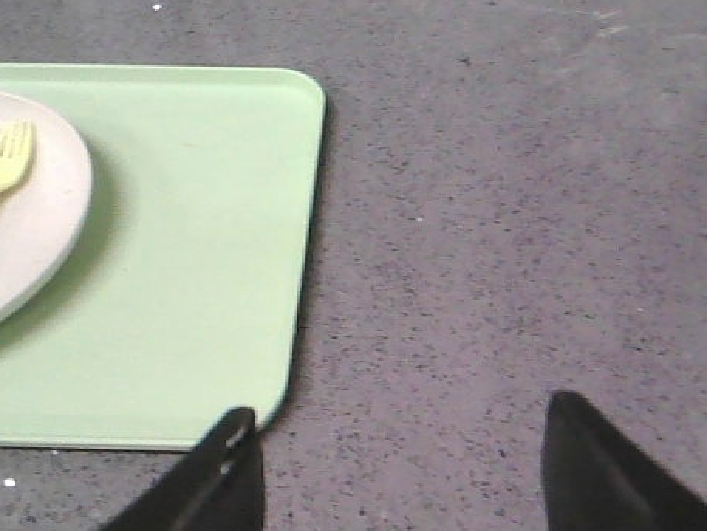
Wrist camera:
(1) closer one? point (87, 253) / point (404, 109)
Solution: Point (87, 253)
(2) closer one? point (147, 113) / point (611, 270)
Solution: Point (611, 270)
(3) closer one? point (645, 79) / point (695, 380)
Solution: Point (695, 380)
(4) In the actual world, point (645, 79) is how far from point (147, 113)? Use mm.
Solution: 325 millimetres
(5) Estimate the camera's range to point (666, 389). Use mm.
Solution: 352 millimetres
